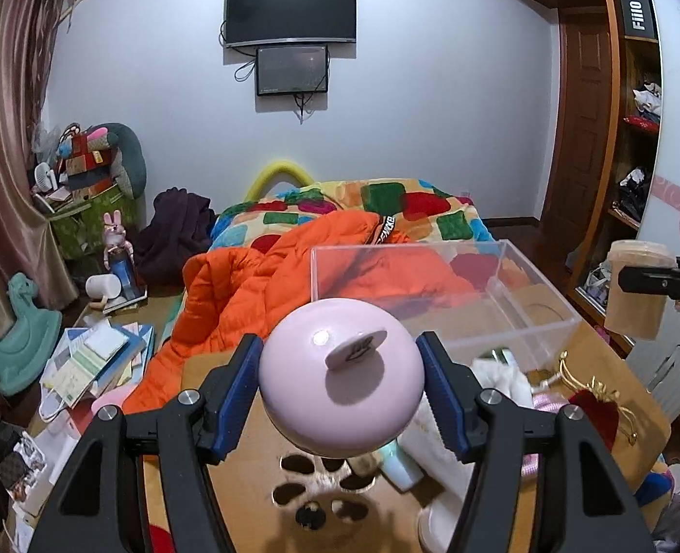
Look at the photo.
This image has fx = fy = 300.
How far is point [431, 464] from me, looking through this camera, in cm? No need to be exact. 16
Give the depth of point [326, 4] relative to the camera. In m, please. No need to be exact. 1.14
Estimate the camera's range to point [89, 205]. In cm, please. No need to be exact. 108
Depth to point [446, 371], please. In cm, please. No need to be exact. 9
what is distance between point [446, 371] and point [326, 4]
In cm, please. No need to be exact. 186
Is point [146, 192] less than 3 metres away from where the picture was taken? yep
